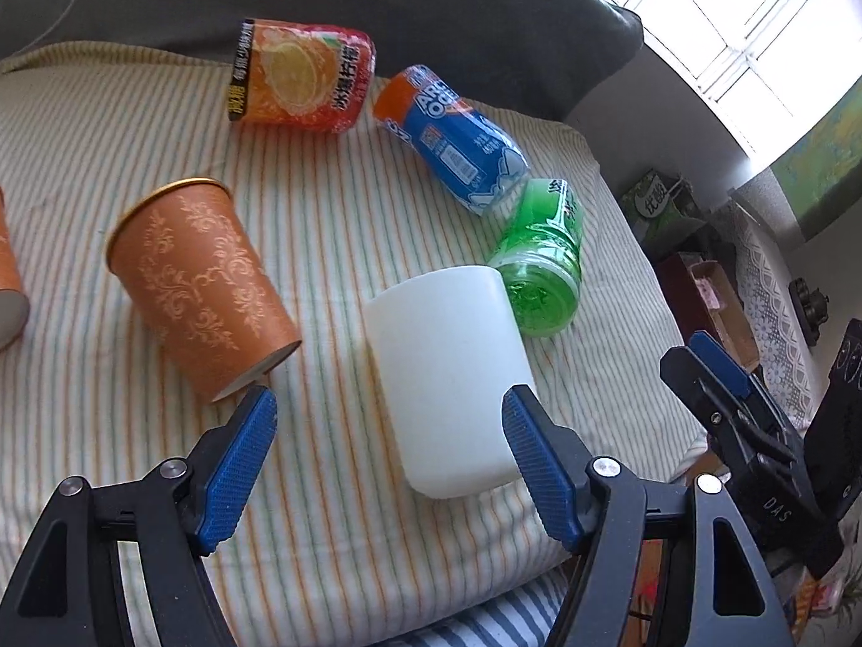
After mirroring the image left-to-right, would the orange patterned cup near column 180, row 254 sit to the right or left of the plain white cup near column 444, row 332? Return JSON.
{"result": "right"}
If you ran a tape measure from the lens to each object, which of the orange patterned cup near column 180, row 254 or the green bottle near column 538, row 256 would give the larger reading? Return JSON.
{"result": "the green bottle"}
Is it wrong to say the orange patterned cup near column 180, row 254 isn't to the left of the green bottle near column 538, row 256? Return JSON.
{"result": "yes"}
